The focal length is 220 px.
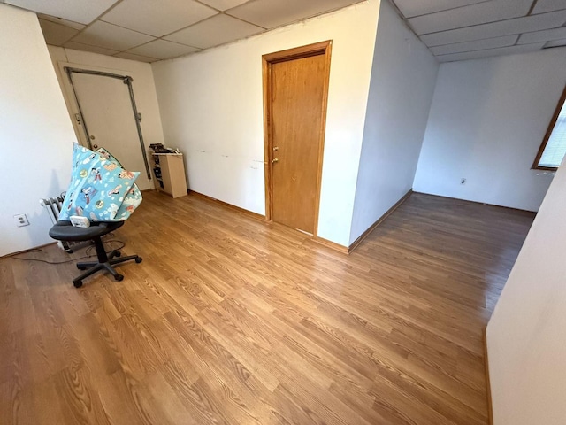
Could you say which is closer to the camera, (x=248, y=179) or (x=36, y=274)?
(x=36, y=274)

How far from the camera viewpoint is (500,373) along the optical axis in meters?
1.19

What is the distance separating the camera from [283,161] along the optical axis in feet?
9.63

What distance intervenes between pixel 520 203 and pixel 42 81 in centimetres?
694

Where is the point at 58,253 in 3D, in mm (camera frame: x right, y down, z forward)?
(-2569, 471, 2537)

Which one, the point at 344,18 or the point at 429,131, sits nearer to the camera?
the point at 344,18

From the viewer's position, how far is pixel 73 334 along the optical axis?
158cm

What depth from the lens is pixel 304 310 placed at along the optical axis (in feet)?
5.96

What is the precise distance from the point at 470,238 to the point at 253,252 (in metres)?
2.91

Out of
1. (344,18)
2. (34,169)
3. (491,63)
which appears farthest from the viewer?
(491,63)

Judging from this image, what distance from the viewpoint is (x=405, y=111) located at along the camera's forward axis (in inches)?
118

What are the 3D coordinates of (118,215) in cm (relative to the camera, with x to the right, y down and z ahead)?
(-144, 3, 195)

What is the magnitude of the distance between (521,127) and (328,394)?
496cm

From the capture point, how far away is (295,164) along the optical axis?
9.23ft

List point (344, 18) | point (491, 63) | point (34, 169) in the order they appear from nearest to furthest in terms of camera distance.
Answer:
point (344, 18) → point (34, 169) → point (491, 63)

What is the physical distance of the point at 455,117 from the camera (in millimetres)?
4090

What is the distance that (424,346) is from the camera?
5.01 ft

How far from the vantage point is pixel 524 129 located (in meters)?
3.60

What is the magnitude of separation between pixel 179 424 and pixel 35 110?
10.6 ft

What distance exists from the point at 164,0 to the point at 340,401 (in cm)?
323

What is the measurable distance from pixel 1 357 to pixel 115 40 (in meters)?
3.57

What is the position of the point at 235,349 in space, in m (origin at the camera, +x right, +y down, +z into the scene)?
(-0.32, 0.92, 1.49)

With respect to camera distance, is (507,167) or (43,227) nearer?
(43,227)
